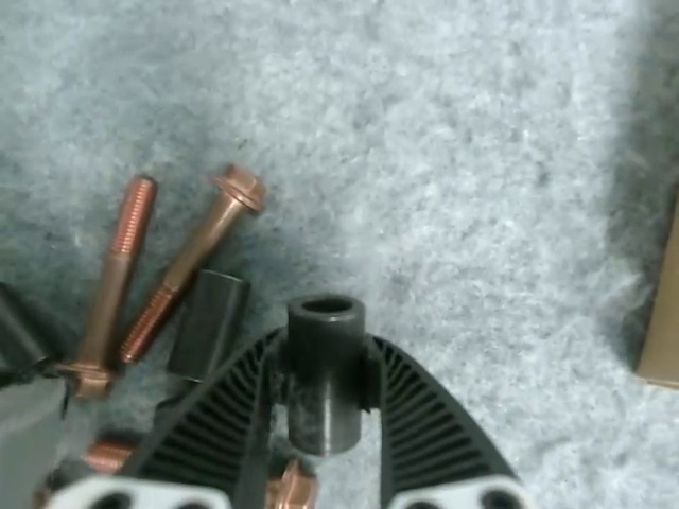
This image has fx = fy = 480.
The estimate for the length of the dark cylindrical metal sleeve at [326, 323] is 1.5 inches.
